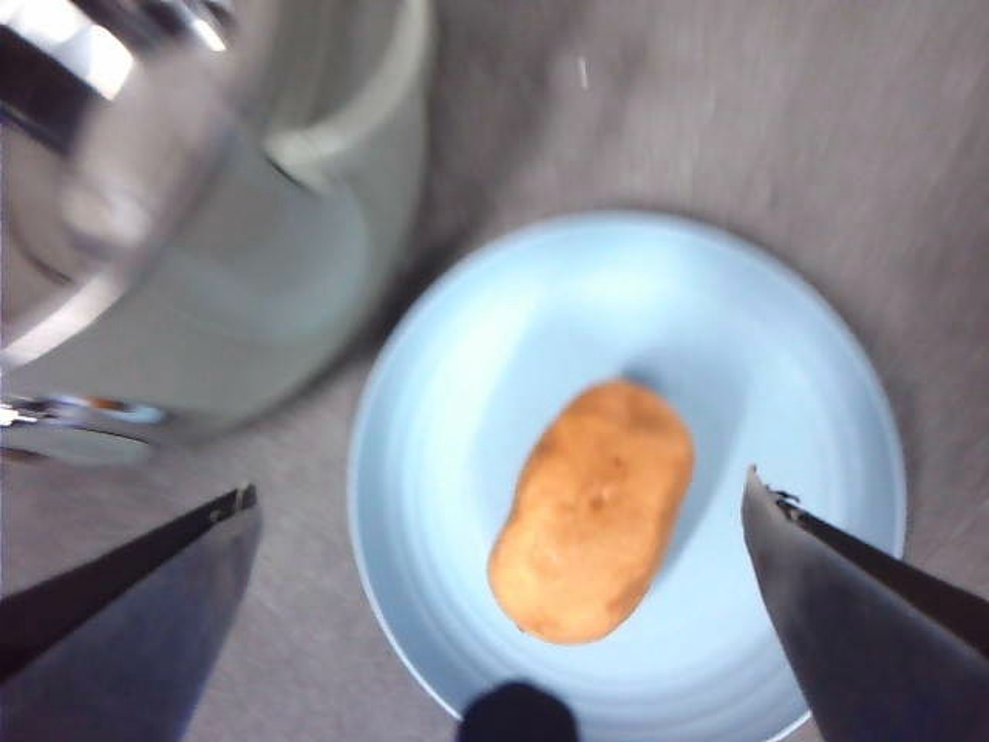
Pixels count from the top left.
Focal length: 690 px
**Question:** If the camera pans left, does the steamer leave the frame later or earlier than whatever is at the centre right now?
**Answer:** later

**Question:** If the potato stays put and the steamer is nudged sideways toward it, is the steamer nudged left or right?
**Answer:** right

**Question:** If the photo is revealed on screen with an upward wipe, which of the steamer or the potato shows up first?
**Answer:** the potato

